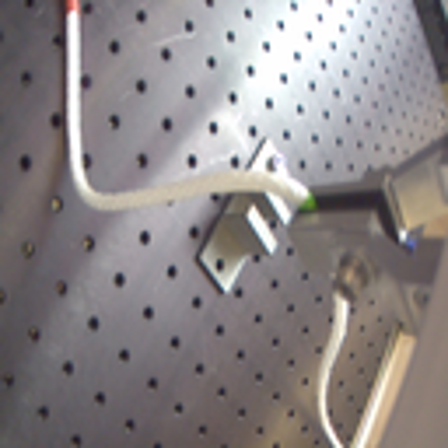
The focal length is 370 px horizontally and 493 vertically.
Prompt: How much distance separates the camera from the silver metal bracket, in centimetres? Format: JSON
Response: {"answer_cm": 24.4}

